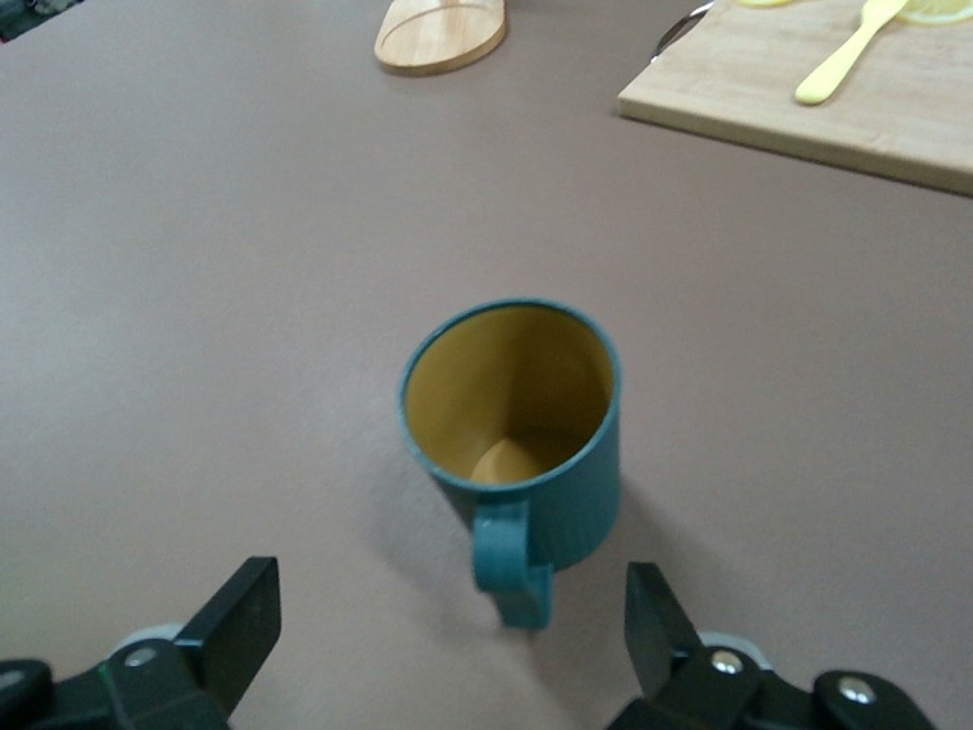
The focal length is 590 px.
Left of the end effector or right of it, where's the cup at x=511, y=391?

Right, judging by the image.

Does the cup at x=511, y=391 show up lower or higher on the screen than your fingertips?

In the image, the cup at x=511, y=391 appears higher than the fingertips.

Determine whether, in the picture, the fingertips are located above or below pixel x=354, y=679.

In the picture, the fingertips are above pixel x=354, y=679.

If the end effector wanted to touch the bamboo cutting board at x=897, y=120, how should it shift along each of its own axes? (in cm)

The gripper should go 27.1 centimetres right, 20.4 centimetres up and 23.0 centimetres forward.

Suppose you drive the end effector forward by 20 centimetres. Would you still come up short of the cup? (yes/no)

no

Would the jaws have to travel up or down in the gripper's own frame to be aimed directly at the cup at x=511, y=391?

For pointing at the cup at x=511, y=391, the required vertical shift in the gripper's own frame is up.

